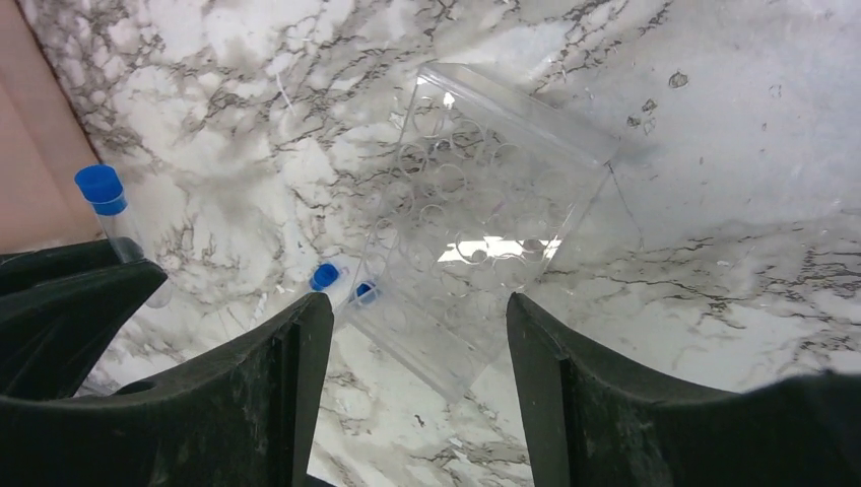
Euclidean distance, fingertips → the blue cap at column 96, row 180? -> 12.5 cm
